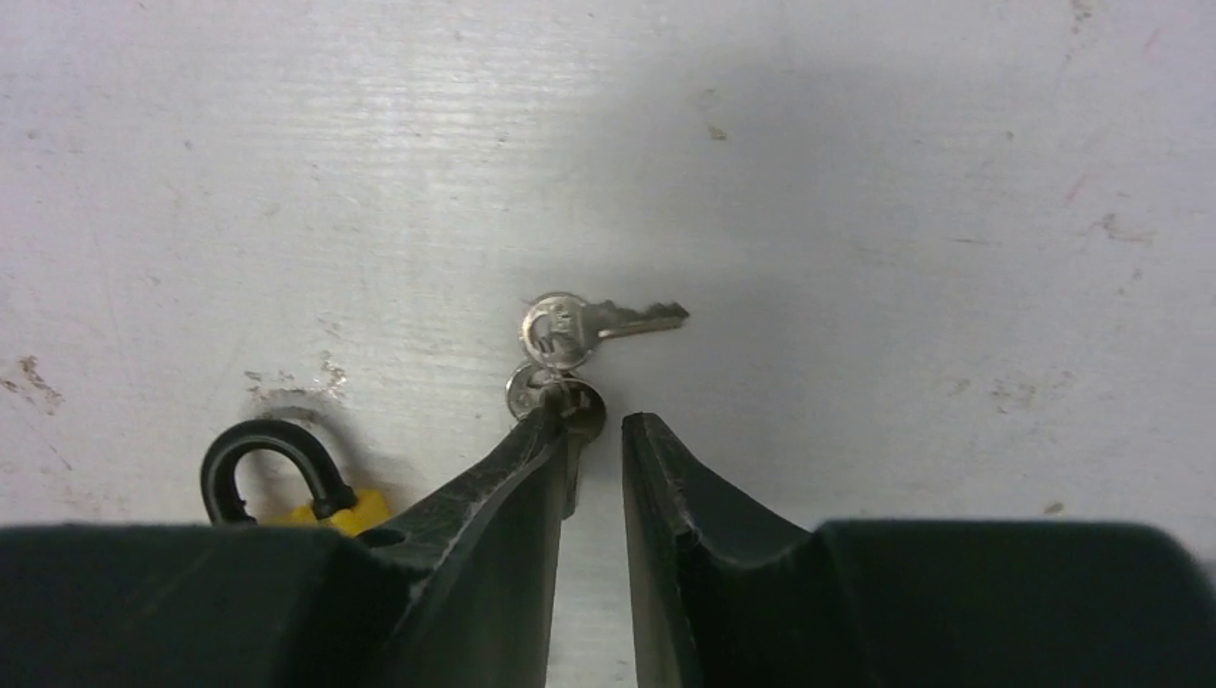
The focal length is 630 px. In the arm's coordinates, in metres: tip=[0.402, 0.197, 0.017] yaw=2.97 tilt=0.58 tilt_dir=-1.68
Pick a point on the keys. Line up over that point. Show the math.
Keys: at (574, 334)
Spot straight below the gripper: (592, 407)
Gap right in the picture ~ -0.004 m
Gap up in the picture ~ 0.019 m
Picture right, in the arm's axes = (cos(yaw), sin(yaw)) = (cos(2.97), sin(2.97)) = (-0.985, 0.171)
Picture up, in the arm's axes = (-sin(yaw), cos(yaw)) = (-0.171, -0.985)
Move = gap right * picture right + gap up * picture up = -0.004 * (-0.985, 0.171) + 0.019 * (-0.171, -0.985) = (0.001, -0.019) m
Target = tip + move = (0.402, 0.197) + (0.001, -0.019) = (0.403, 0.178) m
Length of the move = sqrt(0.001**2 + (-0.019)**2) = 0.019 m
Lined up before the move (within 0.02 m)? 0.019 < 0.02, so yes
